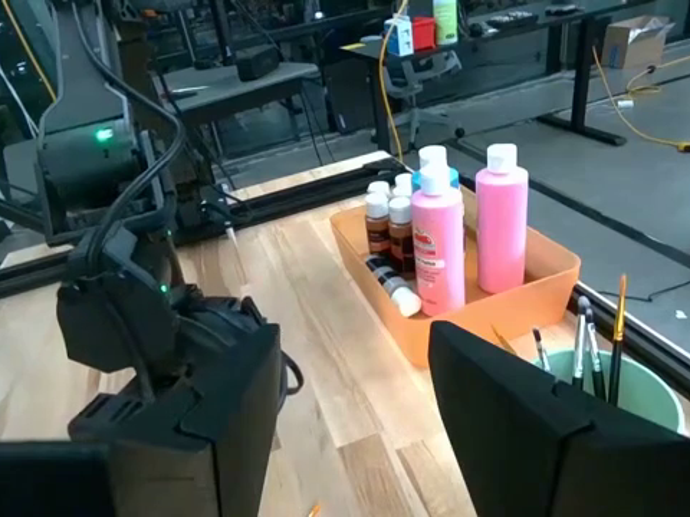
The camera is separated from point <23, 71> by 119.8 in.
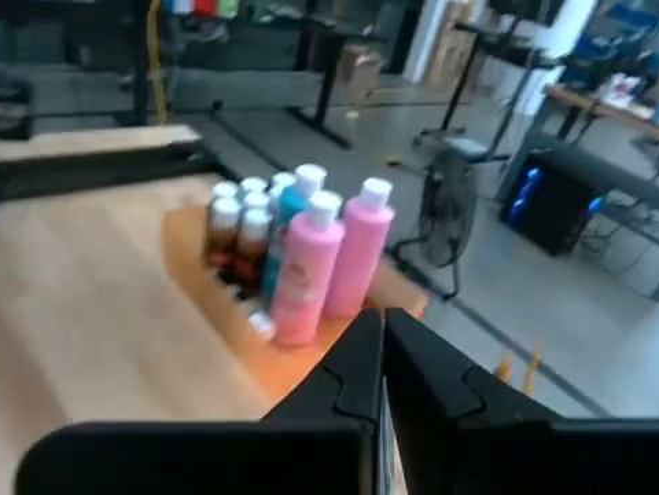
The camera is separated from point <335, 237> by 15.6 in.
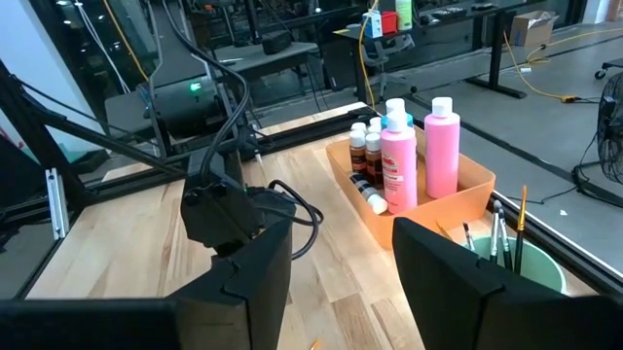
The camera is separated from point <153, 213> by 25.4 in.
